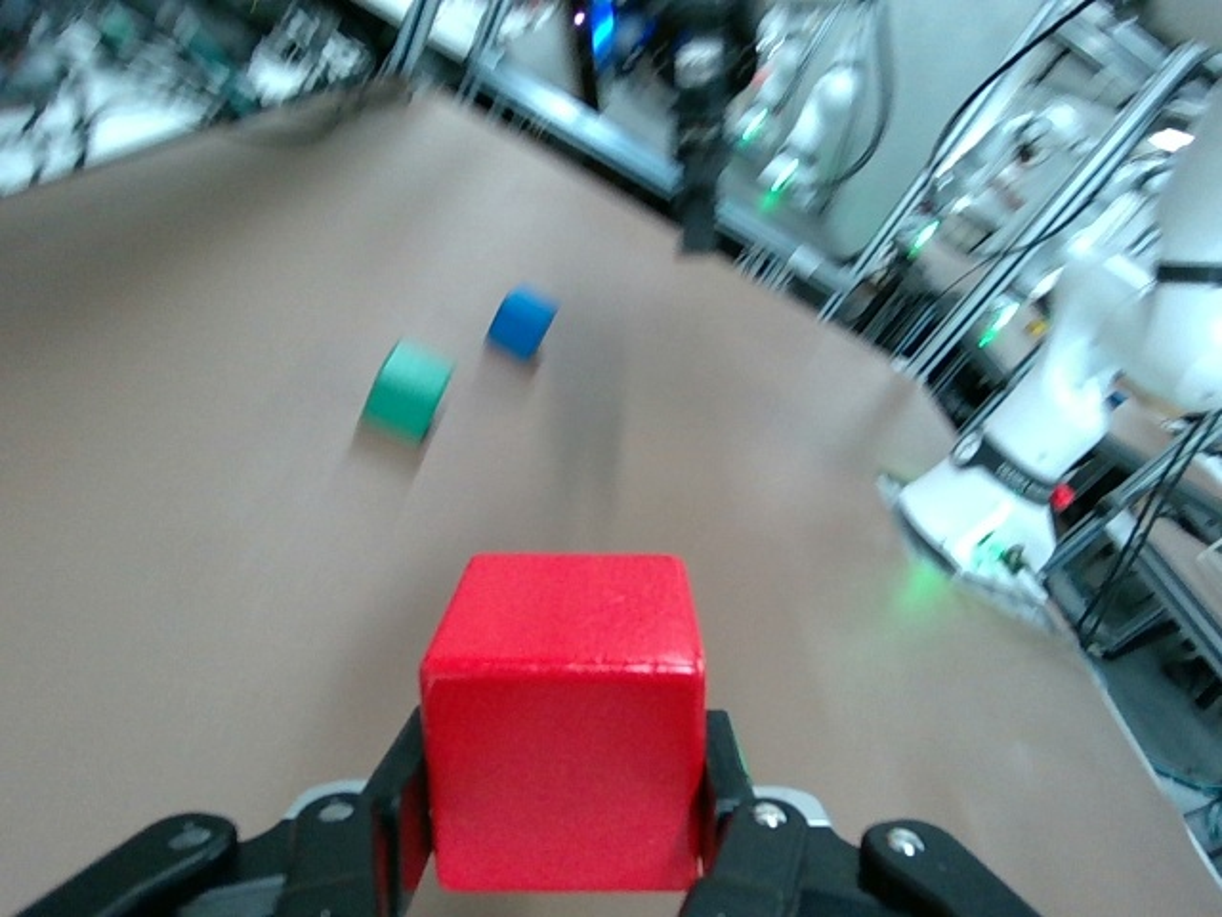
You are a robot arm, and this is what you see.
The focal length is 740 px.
Give me the range from the camera to the red block at (562, 673).
A) 13 centimetres
B) 7 centimetres
C) 23 centimetres
D) 4 centimetres
Answer:
A) 13 centimetres
Along the viewing direction, how far away is the green cube at (413, 377)?
A) 58 centimetres
B) 123 centimetres
Answer:
A) 58 centimetres
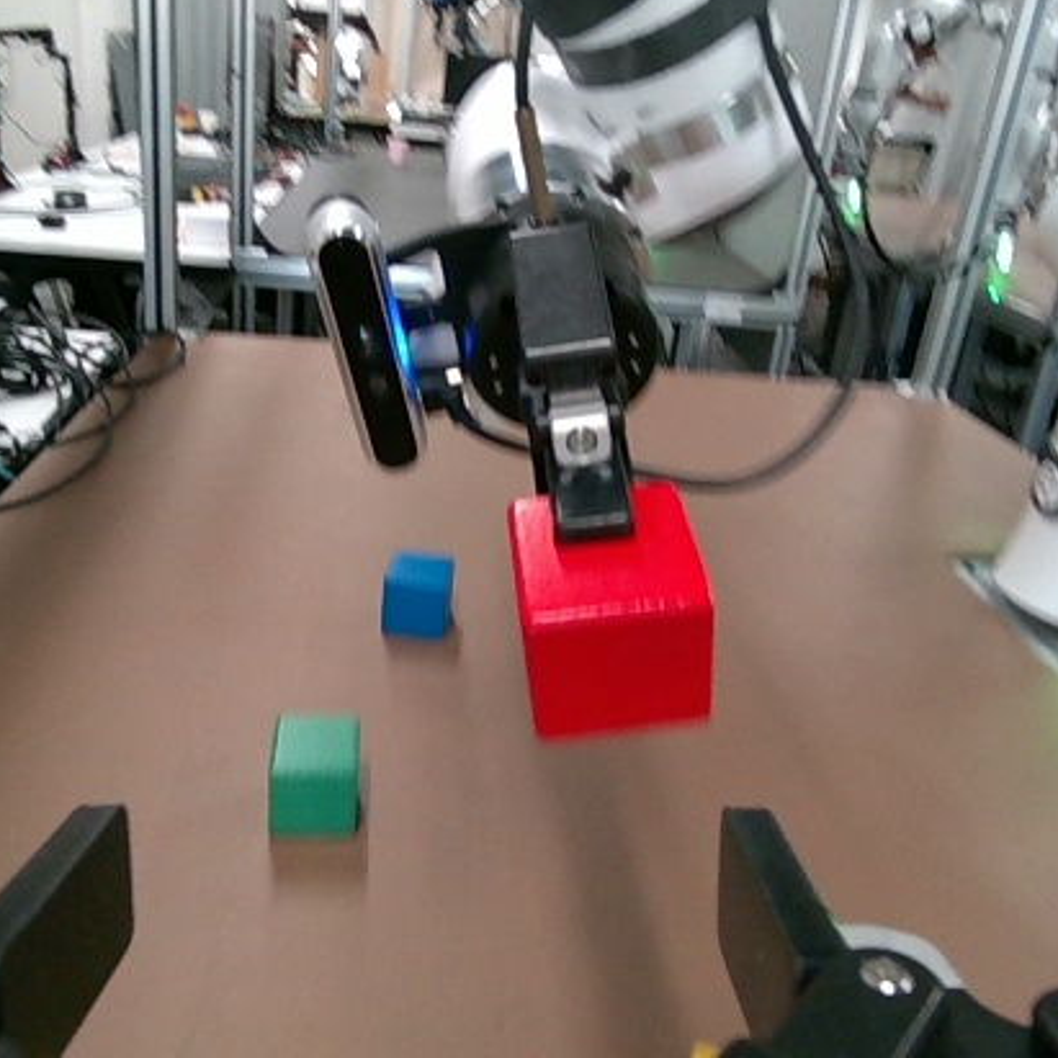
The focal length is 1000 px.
Give me the range from the camera to the blue block at (418, 588).
A) 162 centimetres
B) 79 centimetres
Answer:
B) 79 centimetres
Along the viewing direction, how far away is the red block at (613, 608)?
A) 32 centimetres
B) 20 centimetres
Answer:
A) 32 centimetres
